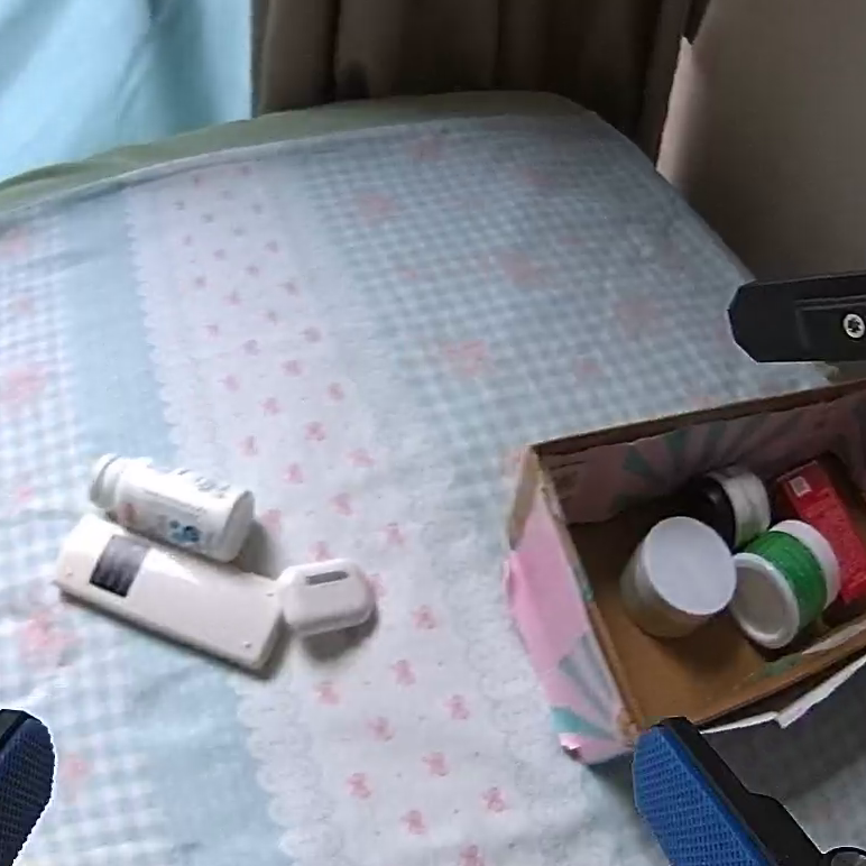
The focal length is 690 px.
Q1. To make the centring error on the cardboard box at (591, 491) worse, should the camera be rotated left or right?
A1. left

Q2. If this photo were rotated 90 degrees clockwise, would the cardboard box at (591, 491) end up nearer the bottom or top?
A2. bottom

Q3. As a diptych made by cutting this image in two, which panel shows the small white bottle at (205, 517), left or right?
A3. left

